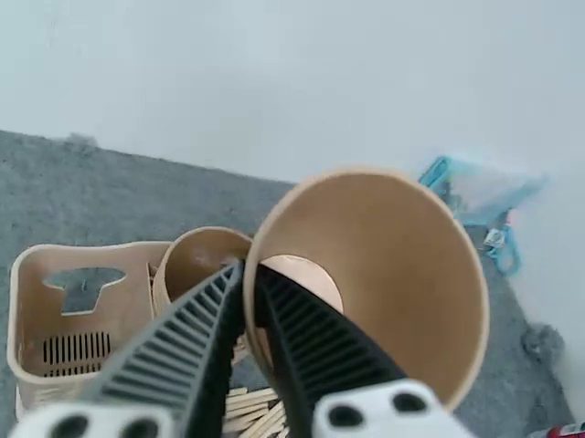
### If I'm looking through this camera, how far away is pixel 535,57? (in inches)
19.2 inches

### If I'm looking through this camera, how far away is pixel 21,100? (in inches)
16.4 inches

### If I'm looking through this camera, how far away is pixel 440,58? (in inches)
18.4 inches

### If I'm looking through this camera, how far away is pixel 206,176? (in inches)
21.2 inches

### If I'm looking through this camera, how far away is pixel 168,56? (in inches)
16.1 inches

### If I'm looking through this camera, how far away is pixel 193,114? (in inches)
18.6 inches

